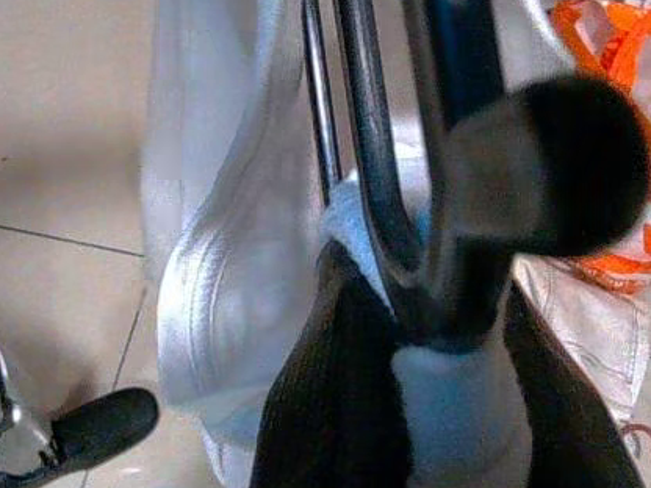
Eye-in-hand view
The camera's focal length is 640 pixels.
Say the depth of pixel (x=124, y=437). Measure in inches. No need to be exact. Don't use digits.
twenty-nine inches
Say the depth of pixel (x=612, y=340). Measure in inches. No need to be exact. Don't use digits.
thirty-two inches
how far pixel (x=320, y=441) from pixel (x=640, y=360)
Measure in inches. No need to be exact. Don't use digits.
thirty-four inches
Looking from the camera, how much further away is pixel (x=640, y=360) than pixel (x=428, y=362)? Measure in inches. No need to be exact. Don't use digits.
thirty inches
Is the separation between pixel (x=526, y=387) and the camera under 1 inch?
no
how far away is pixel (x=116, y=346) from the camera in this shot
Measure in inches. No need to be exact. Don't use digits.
thirty-one inches
